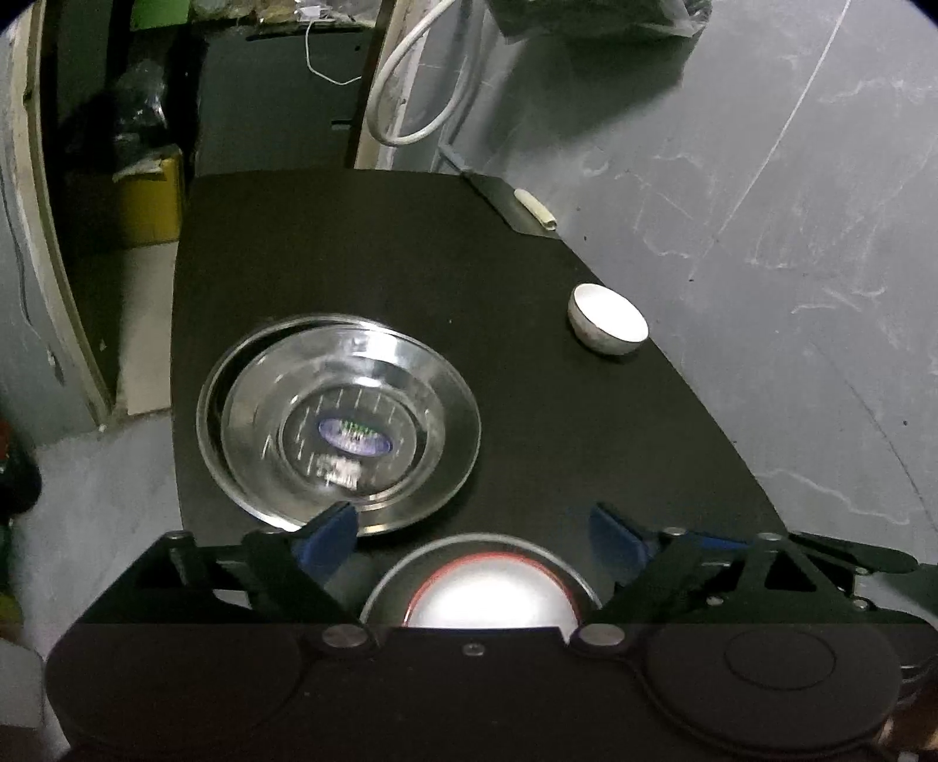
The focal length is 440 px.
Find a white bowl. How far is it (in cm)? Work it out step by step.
Pixel: (607, 321)
Endpoints: (573, 292), (636, 349)
Apparent span = √((636 - 573)² + (349 - 292)²) = 85 px
Physical span ≈ 8.4 cm
Depth = focal length · physical span / apparent span = 440 · 8.4 / 85 = 43.5 cm
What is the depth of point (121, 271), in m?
1.200
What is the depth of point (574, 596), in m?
0.194
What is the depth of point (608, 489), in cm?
32.3
